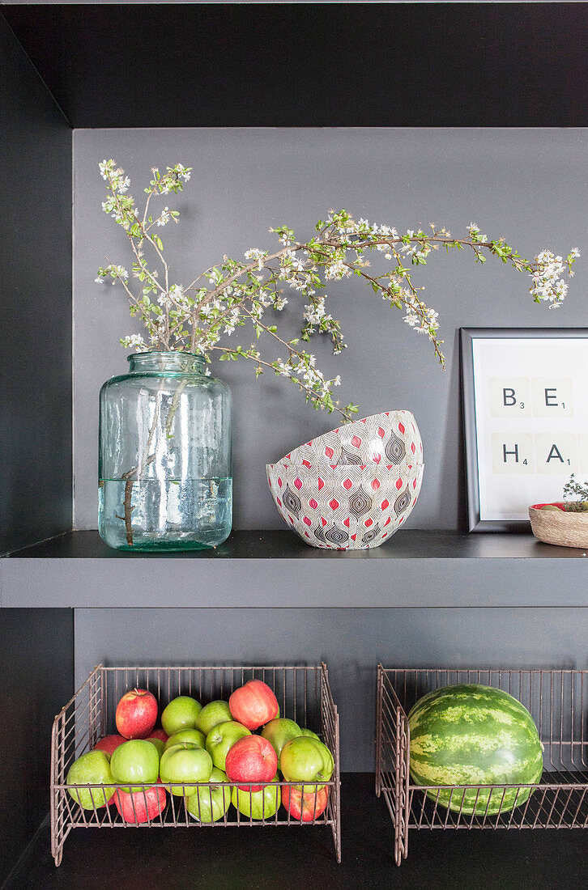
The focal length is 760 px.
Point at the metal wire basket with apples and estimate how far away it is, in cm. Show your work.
Position in the image: (195, 755)
Edge pixels: (51, 760), (337, 741)
Span in pixels = sqrt((337 - 51)^2 + (760 - 741)^2) = 287 px
Real span: about 45.8 cm
Depth = focal length * real span / span in pixels = 760 * 45.8 / 287 = 121.3 cm
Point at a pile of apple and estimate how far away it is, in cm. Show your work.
Position in the image: (205, 760)
Edge pixels: (71, 765), (330, 757)
Span in pixels = sqrt((330 - 71)^2 + (765 - 757)^2) = 259 px
Real span: about 40.0 cm
Depth = focal length * real span / span in pixels = 760 * 40.0 / 259 = 117.4 cm
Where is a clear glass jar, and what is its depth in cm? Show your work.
Position in the image: (164, 455)
Edge pixels: (164, 549), (166, 353)
Span in pixels = sqrt((166 - 164)^2 + (549 - 353)^2) = 196 px
Real span: about 29.8 cm
Depth = focal length * real span / span in pixels = 760 * 29.8 / 196 = 115.6 cm
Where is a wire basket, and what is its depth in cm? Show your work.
Position in the image: (201, 685)
Edge pixels: (51, 760), (337, 726)
Span in pixels = sqrt((337 - 51)^2 + (760 - 726)^2) = 288 px
Real span: about 52.4 cm
Depth = focal length * real span / span in pixels = 760 * 52.4 / 288 = 138.3 cm
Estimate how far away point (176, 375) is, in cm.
115.6
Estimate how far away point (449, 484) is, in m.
1.40
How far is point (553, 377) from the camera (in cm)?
139.2
